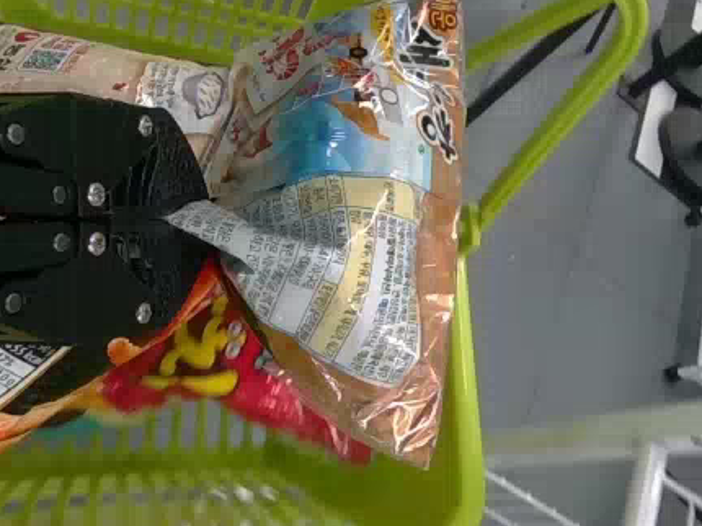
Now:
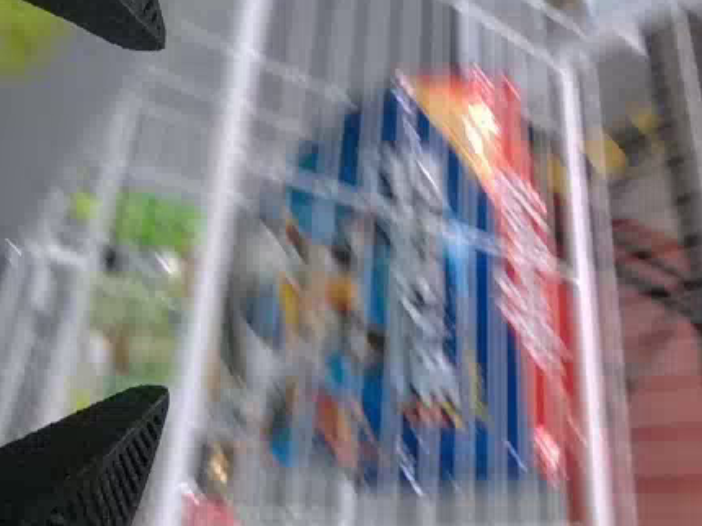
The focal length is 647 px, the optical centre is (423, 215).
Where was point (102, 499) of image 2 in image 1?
on the gripper
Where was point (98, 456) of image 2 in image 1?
on the gripper
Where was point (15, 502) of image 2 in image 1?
on the gripper
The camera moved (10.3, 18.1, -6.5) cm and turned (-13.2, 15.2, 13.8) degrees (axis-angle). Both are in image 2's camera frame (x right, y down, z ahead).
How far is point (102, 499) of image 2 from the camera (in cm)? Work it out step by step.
In image 1: it moves with the camera, so can't triangulate
Estimated depth ≈ 13.0 cm
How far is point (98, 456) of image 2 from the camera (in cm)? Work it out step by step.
In image 1: it moves with the camera, so can't triangulate
Estimated depth ≈ 13.0 cm
